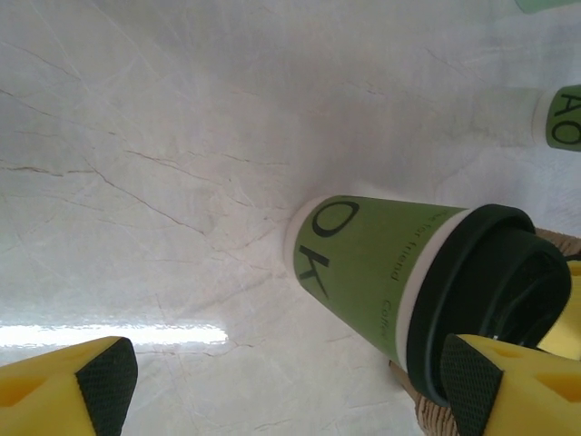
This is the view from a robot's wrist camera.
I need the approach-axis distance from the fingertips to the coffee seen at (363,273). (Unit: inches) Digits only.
2.5
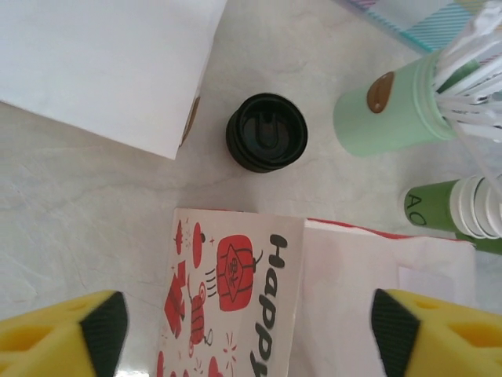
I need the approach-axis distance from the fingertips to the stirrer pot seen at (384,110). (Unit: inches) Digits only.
12.5
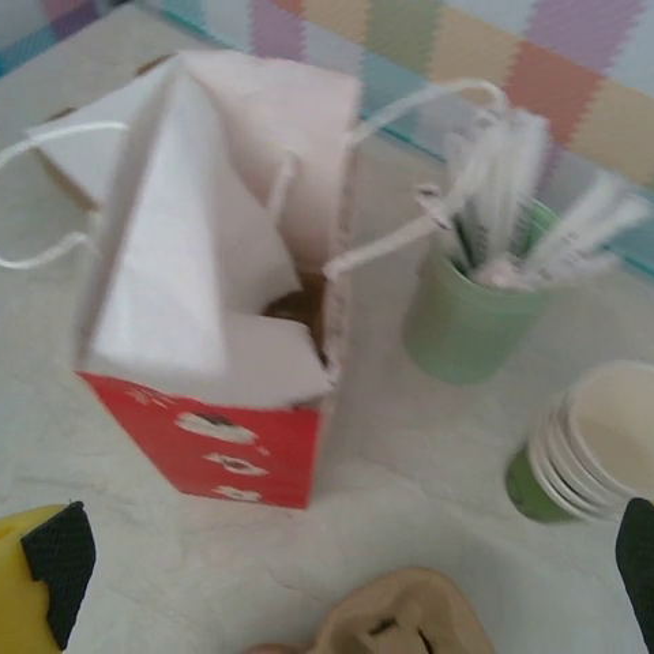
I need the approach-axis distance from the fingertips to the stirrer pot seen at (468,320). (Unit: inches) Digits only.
12.7
